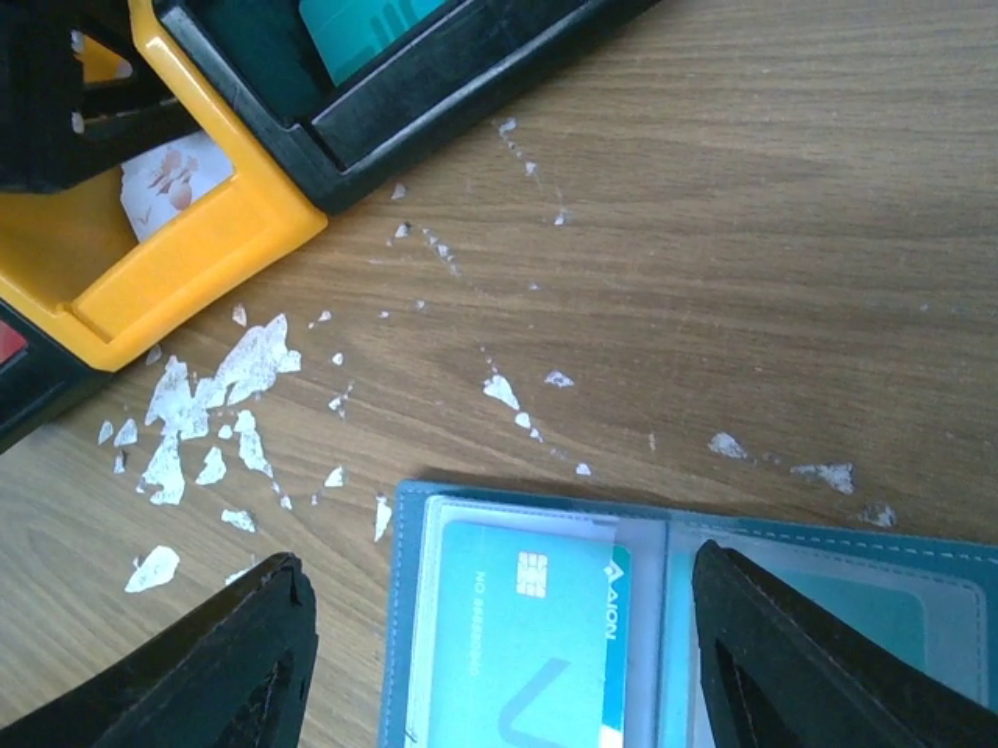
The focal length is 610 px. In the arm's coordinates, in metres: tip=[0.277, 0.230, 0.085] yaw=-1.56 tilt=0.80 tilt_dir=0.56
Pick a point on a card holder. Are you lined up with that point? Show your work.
Card holder: at (541, 631)
Spot straight below the gripper: (623, 552)
Offset right in the image ~ -0.022 m
Offset up in the image ~ -0.020 m
Image right, in the arm's axes = (cos(yaw), sin(yaw)) = (cos(-1.56), sin(-1.56)) = (0.011, -1.000)
Image up, in the arm's axes = (-sin(yaw), cos(yaw)) = (1.000, 0.011)
Move = offset right * image right + offset up * image up = -0.022 * (0.011, -1.000) + (-0.020) * (1.000, 0.011) = (-0.020, 0.022) m
New position = tip + move = (0.277, 0.230) + (-0.020, 0.022) = (0.257, 0.252) m
Length of the move = sqrt((-0.020)**2 + 0.022**2) = 0.030 m
Lined up (within 0.02 m)? 0.030 >= 0.02, so no
